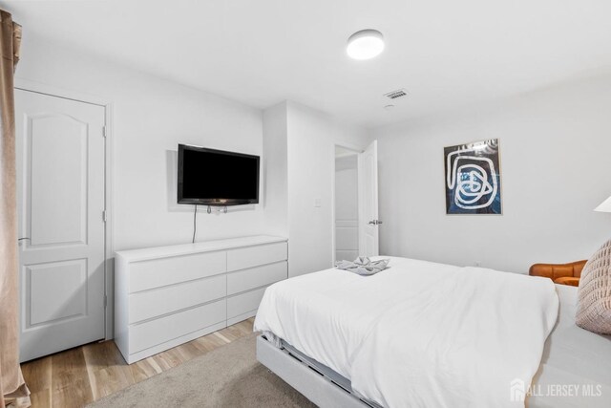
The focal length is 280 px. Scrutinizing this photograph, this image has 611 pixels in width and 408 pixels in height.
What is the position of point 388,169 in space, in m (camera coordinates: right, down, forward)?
(1.33, -0.55, 4.48)

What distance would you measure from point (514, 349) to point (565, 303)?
102 cm

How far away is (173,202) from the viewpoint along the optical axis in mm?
2918

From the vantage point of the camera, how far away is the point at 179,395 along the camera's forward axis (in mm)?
1771

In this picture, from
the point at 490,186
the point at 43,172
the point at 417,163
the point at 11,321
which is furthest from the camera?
the point at 417,163

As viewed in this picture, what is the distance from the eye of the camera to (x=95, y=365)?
2102mm

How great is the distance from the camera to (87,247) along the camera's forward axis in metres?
2.39

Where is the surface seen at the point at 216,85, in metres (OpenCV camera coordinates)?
(-0.97, -1.29, 3.04)

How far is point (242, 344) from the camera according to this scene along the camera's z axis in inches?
94.7

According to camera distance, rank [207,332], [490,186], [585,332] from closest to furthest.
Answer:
1. [585,332]
2. [207,332]
3. [490,186]

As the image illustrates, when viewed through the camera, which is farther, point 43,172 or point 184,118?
point 184,118

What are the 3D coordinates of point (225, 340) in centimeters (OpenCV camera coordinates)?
(-72, 123, 251)

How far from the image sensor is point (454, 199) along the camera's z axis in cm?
376

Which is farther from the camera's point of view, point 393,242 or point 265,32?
point 393,242

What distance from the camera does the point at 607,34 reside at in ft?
7.10

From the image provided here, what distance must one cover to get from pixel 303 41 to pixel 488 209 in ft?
9.77

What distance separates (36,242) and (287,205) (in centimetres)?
227

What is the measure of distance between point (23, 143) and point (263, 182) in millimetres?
2266

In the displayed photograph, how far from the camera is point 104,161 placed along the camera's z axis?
2.48 metres

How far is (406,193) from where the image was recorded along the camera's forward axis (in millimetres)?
4250

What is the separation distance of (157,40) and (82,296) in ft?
7.25

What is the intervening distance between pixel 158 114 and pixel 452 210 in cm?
376

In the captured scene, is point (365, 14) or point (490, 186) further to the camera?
point (490, 186)
